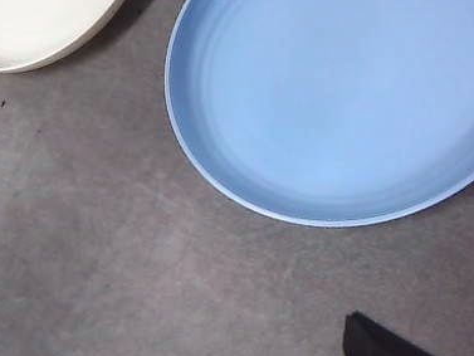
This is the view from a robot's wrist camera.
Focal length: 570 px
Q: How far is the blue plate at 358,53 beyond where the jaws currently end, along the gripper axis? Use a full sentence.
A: Along the gripper's pointing direction, the blue plate at 358,53 lies ahead of the fingertips by 23.3 centimeters.
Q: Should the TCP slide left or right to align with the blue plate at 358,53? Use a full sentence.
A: For alignment with the blue plate at 358,53, the direction of travel is right.
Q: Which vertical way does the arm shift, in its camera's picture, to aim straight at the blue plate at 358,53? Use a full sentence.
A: For pointing at the blue plate at 358,53, the required shift in the wrist image is up.
